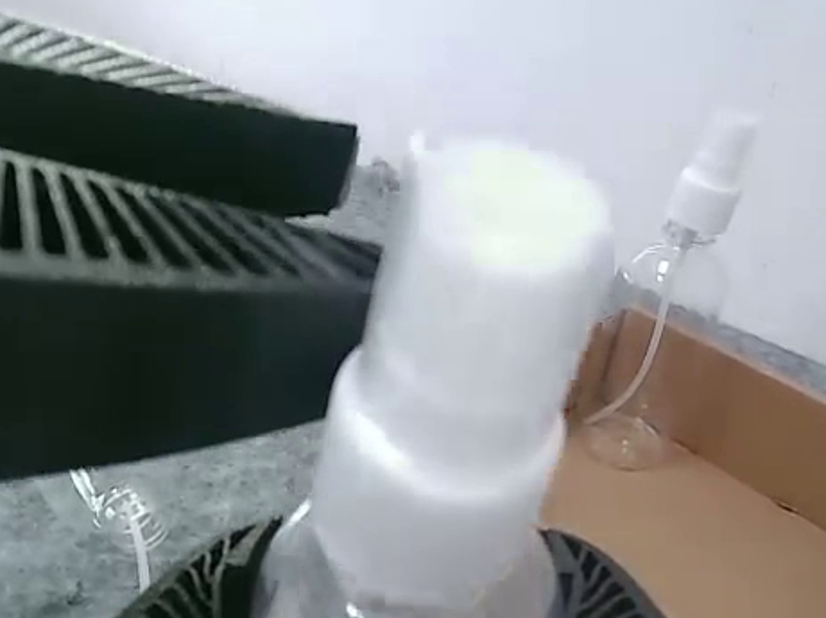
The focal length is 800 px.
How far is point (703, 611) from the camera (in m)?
0.290
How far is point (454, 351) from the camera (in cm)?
6.9
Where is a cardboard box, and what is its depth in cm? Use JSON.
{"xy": [792, 541], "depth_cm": 32.6}
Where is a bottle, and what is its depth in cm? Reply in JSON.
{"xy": [681, 273], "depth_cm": 31.0}
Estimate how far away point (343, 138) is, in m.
0.119
